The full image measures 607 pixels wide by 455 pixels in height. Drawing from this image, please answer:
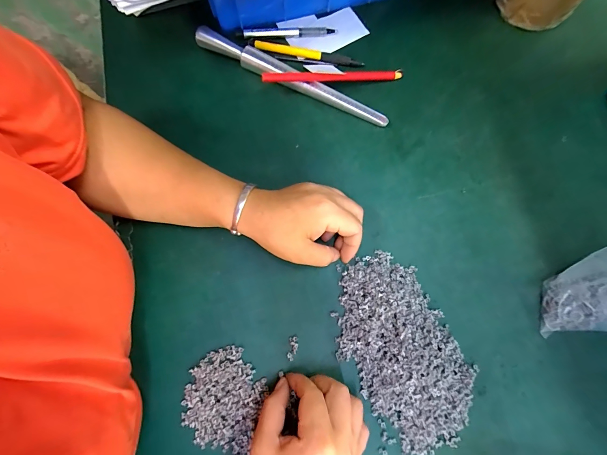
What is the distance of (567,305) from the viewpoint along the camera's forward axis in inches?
11.43

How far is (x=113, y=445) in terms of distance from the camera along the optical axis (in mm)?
201

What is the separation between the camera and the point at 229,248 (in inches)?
12.01

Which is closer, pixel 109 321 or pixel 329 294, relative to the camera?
pixel 109 321

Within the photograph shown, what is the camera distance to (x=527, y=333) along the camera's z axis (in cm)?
29.6

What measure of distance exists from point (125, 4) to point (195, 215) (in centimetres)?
20.2

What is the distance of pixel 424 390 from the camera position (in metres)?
0.269

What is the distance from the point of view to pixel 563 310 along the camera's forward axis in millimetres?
290

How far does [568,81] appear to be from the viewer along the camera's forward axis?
36.1 cm

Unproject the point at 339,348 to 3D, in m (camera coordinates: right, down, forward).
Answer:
(0.036, 0.119, 0.286)

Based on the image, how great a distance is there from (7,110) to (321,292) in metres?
0.266

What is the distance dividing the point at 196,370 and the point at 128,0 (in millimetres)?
346

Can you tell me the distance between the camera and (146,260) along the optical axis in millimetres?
302

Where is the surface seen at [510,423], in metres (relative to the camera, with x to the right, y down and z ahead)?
(0.198, 0.188, 0.278)

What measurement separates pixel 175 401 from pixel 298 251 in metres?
0.182

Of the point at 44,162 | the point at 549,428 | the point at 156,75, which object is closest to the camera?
the point at 44,162

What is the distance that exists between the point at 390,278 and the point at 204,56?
34.2cm

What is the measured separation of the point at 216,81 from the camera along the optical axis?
350mm

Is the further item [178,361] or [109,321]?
[178,361]

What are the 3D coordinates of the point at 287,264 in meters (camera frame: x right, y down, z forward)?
(-0.017, 0.038, 0.300)

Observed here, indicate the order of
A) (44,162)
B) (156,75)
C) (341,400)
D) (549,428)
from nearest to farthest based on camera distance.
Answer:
(44,162) < (341,400) < (549,428) < (156,75)

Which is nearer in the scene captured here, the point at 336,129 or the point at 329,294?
the point at 329,294

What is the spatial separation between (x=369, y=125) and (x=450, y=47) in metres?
0.150
